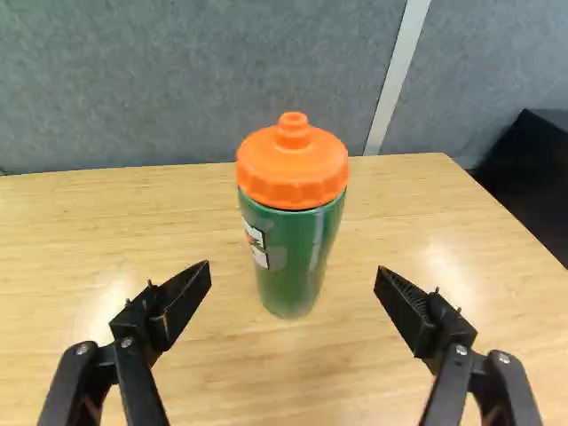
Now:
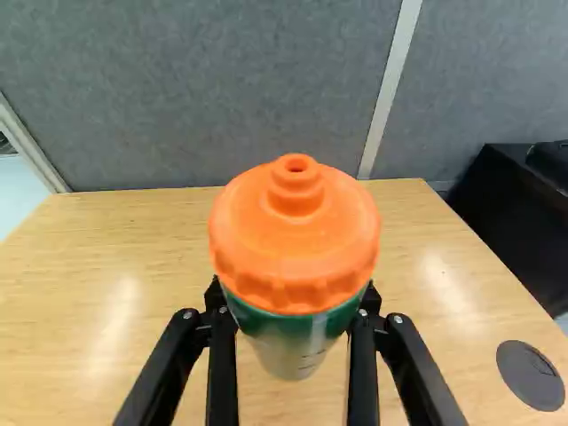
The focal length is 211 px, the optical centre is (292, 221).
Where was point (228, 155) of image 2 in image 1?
[196, 126]
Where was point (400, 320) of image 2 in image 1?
moved
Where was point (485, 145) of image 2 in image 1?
[524, 110]
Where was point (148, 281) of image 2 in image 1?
[73, 303]
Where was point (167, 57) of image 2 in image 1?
out of view
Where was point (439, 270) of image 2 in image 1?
[483, 275]
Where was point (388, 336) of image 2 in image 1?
on the gripper
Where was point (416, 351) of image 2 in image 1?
on the gripper
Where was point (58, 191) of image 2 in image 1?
out of view
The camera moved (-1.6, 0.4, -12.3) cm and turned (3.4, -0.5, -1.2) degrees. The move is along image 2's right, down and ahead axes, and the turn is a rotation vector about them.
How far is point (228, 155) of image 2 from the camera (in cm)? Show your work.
Same point in image 1: (196, 126)
Lens distortion: small
Corrected for the turn = (196, 126) rotated by (-3.4, 0.5, 1.2) degrees = (202, 139)
Disparity in x = 202 - 228 = -26 px
Pixels from centre = 202 - 292 = -90 px
Depth = (focal length * move right - pixels from centre * move ahead) / disparity = (211 * (-1.6) - (-90) * (-12.3)) / (-26) = (-337.6 - 1107) / (-26) = -1444.6 / (-26) = 55.6 cm
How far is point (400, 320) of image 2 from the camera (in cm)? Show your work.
Same point in image 1: it moved, so can't triangulate
Depth ~ 11.8 cm
